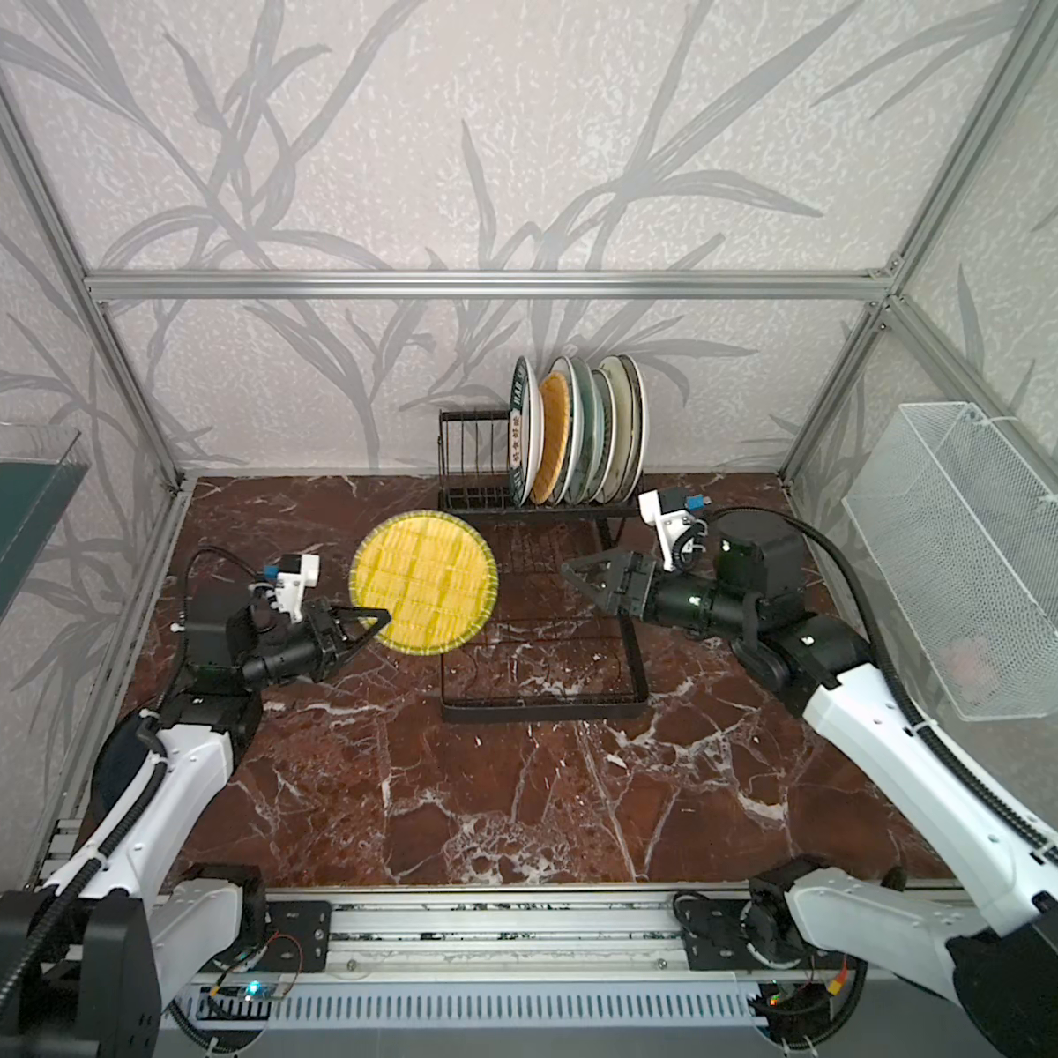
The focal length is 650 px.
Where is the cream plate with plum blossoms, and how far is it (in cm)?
(631, 406), 79.2 cm
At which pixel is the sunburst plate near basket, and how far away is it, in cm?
(614, 363), 84.8 cm
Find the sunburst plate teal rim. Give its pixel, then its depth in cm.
(632, 372), 81.1 cm
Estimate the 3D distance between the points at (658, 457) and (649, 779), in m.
0.641
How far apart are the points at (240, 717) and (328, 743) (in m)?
0.314
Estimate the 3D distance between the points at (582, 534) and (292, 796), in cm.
63.5
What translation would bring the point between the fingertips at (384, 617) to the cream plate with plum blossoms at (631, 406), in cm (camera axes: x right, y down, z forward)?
30.0, -25.6, 1.4
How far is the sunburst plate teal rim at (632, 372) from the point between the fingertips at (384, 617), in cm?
43.1
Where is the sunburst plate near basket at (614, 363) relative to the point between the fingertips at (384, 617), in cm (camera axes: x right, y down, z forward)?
29.2, -32.2, 6.9
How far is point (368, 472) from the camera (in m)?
1.287
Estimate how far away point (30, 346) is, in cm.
88.3
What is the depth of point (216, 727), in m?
0.591
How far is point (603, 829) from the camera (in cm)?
83.9
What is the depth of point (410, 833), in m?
0.839
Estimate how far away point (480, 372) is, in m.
1.126
